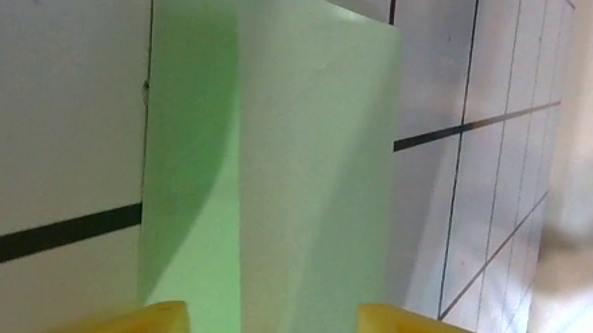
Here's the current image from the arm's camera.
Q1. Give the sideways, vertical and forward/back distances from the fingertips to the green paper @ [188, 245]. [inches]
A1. left by 0.6, up by 0.3 and forward by 0.5

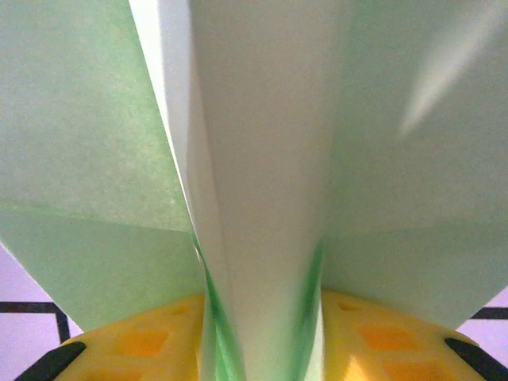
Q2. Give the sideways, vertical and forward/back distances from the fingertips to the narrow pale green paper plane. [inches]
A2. right by 0.8, up by 2.0 and forward by 0.4

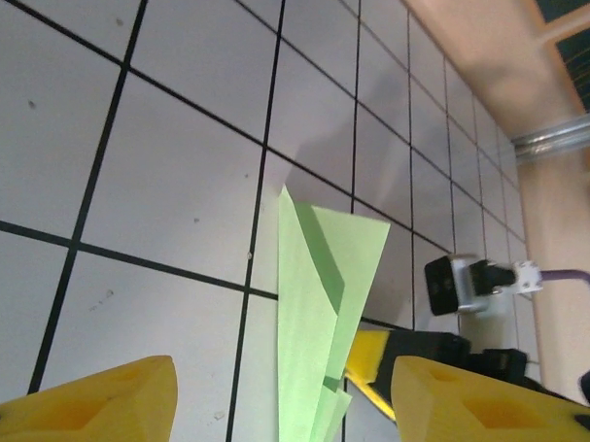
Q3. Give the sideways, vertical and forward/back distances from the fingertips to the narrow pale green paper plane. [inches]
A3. right by 0.8, down by 4.4 and forward by 3.2

